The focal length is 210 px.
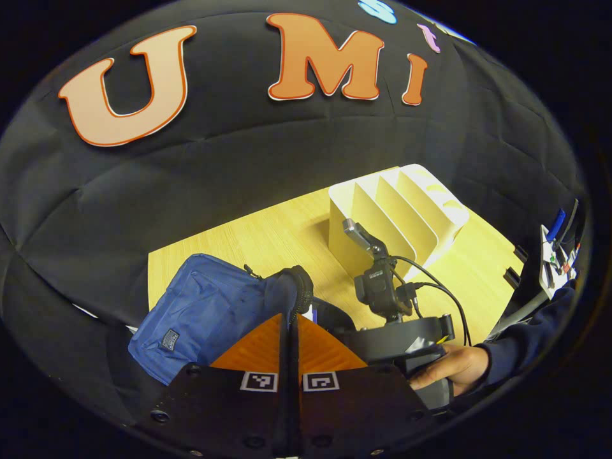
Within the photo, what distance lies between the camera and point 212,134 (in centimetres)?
39.5

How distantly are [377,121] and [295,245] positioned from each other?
0.562 m

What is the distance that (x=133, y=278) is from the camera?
48.9cm

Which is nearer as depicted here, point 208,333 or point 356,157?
point 208,333

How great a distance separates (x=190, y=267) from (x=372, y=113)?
750 mm

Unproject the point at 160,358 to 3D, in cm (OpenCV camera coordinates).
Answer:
(-26.2, 27.7, 23.1)

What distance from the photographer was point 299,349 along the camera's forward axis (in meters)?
0.088

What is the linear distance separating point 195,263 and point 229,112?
0.399 meters

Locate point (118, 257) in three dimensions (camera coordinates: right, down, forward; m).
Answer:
(-0.584, 0.099, 0.434)

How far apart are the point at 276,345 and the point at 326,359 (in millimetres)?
29

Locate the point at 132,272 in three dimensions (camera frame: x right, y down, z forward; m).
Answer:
(-0.575, 0.163, 0.486)

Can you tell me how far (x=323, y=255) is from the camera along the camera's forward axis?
55.4 cm

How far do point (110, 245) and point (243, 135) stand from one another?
21.37 inches

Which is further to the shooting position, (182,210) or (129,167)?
(182,210)

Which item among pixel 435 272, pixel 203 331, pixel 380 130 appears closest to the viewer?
pixel 203 331

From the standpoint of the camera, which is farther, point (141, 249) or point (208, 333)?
point (141, 249)

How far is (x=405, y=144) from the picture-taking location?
2.333 feet

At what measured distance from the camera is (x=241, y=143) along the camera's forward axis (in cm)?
45.8

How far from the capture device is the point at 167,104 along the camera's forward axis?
10.59 inches

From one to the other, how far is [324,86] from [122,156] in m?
0.539

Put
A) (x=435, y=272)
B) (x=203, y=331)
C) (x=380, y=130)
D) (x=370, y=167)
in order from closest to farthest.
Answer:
(x=203, y=331), (x=435, y=272), (x=380, y=130), (x=370, y=167)

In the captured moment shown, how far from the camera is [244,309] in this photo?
1.152ft

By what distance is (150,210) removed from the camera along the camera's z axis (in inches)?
17.54
